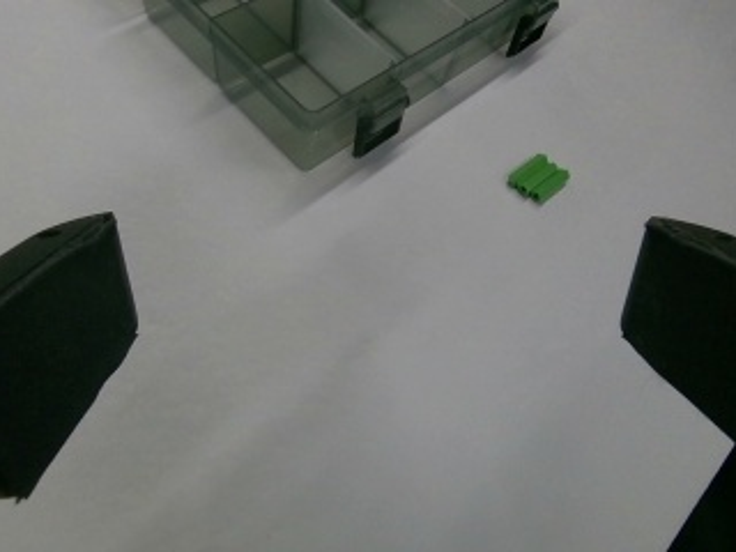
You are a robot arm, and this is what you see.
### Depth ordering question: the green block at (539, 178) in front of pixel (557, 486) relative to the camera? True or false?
false

